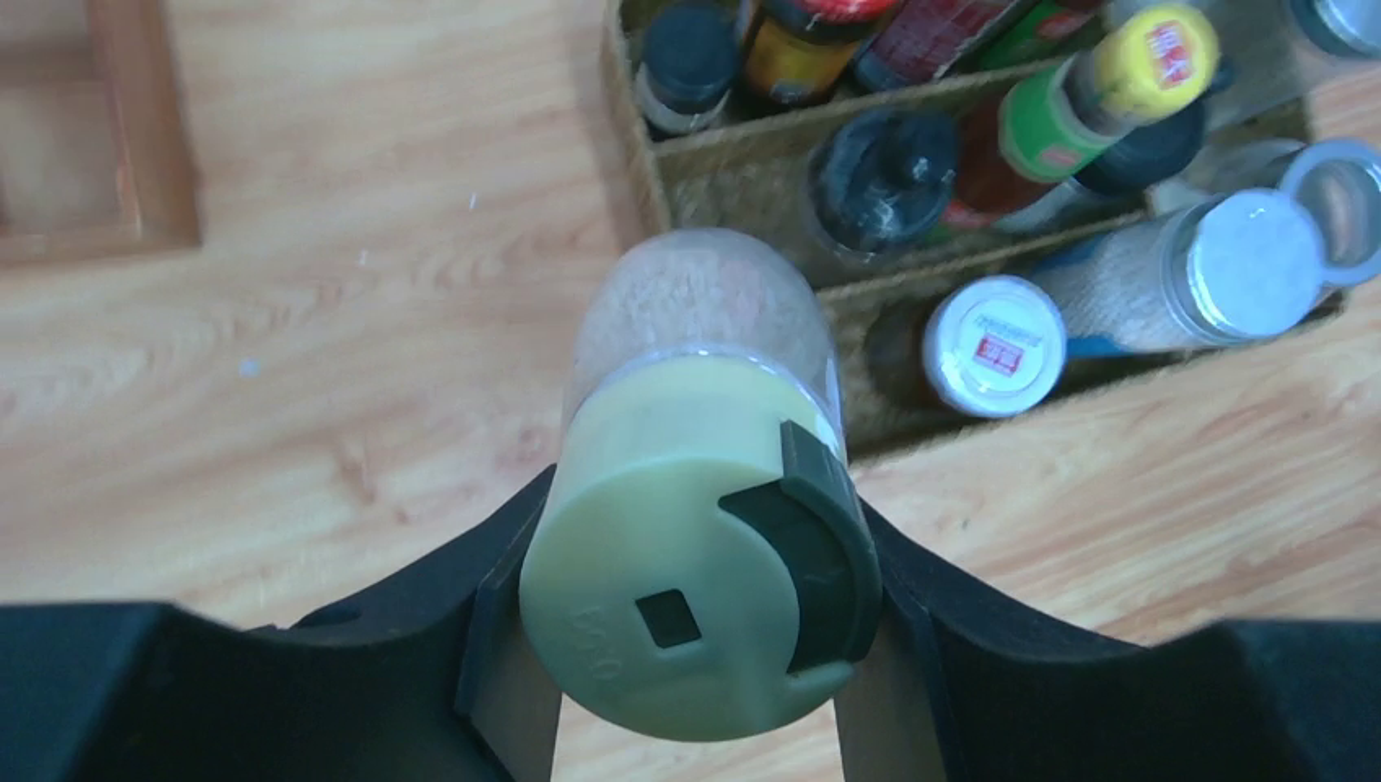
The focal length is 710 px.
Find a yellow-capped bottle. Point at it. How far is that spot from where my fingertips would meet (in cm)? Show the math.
Where the fingertips would meet: pixel (699, 486), depth ≈ 14.9 cm
Yellow-capped bottle: pixel (1038, 131), depth ≈ 25.7 cm
Forward = object depth − fingertip depth = 25.7 − 14.9 = 10.8 cm
Right of the fingertips ≈ 12.4 cm
Down from the fingertips ≈ -11.7 cm
Straight-line distance = √(forward² + right² + down²) = √(10.8² + 12.4² + (-11.7)²) = 20.2 cm
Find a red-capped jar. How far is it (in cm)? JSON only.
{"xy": [803, 33], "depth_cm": 29.2}
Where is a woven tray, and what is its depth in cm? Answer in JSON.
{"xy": [722, 178], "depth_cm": 39.3}
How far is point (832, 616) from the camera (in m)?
0.091
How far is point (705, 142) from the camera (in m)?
0.335
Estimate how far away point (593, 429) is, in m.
0.098
